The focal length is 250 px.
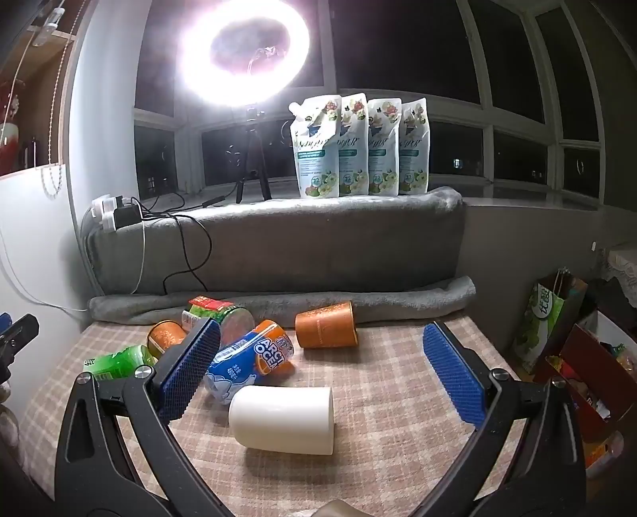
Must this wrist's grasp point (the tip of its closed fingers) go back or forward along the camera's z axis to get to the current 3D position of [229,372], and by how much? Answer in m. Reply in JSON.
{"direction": "forward", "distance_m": 0.115}

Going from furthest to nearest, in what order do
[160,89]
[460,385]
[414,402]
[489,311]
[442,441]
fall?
[160,89], [489,311], [414,402], [442,441], [460,385]

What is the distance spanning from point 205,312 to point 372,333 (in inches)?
10.37

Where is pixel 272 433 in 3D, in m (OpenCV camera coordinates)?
(-0.042, 0.163, 0.173)

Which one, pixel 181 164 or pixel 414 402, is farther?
pixel 181 164

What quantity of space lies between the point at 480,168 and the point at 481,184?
0.100 metres

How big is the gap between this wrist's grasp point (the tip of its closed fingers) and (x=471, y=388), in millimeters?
84

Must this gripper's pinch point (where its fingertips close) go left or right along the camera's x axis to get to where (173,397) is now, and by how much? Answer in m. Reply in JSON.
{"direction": "left", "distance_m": 0.050}

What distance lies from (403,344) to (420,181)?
0.346 meters

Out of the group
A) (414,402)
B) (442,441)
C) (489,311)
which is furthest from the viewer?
(489,311)

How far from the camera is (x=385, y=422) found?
22.1 cm

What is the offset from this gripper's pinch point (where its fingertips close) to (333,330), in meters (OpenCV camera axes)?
(0.017, 0.072, 0.196)

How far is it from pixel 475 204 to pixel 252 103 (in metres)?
0.486

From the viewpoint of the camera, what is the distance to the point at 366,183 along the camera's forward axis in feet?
1.658

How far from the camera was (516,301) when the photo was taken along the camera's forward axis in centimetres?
47.5

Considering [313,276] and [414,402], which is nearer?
[414,402]

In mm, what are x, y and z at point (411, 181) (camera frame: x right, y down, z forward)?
(203, -156, 501)

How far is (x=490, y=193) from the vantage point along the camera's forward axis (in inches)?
44.75

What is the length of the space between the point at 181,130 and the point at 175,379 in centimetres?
126.1

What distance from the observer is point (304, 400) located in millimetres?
191

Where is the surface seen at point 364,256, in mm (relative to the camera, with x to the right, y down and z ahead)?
(76, 9, 419)

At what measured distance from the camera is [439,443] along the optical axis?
17.7cm

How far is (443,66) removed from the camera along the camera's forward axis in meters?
0.925

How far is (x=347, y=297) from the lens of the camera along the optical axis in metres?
0.398

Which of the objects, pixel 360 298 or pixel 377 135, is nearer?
pixel 360 298

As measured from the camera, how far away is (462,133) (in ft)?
3.487

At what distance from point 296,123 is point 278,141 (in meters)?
0.661
